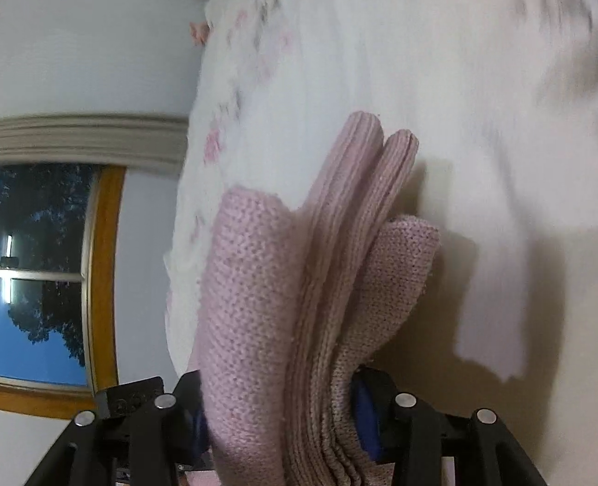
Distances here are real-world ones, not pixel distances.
**Question:** The spot at pixel [340, 256] to the spot at pixel [347, 223], how far?
**Answer:** about 1.1 cm

**Question:** The spot at pixel [198, 64] further away than the spot at pixel [238, 332]?
**Answer:** yes

**Question:** Looking at this photo, what's the depth of the spot at pixel [522, 283]?
**Answer:** about 9.1 cm

**Question:** 4.2 cm: is the spot at pixel [393, 176] farther than that from the camera?
**Answer:** yes

**Question:** The spot at pixel [198, 64] is how far from the spot at pixel [393, 176]?
**Answer:** about 195.0 cm

**Question:** what depth is the spot at pixel [340, 256] at
**Answer:** about 9.1 cm

